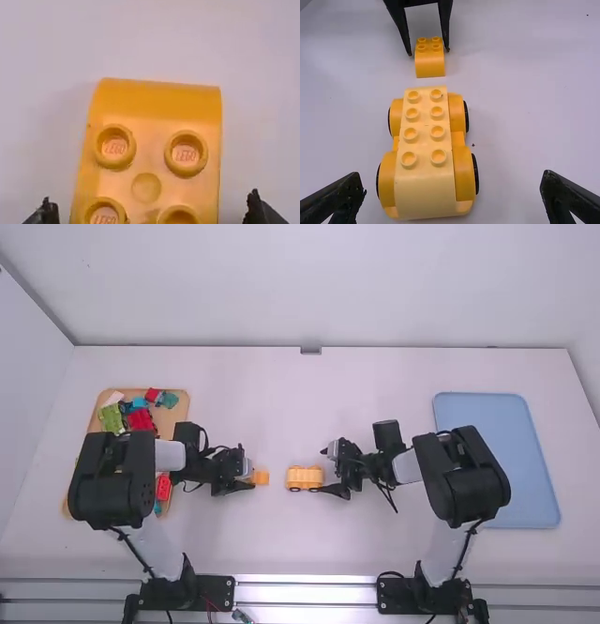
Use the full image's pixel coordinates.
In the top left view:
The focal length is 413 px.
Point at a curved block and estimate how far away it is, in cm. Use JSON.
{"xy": [145, 188], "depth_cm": 8.7}
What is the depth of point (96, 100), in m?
0.097
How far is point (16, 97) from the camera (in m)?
0.123
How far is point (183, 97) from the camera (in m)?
0.098
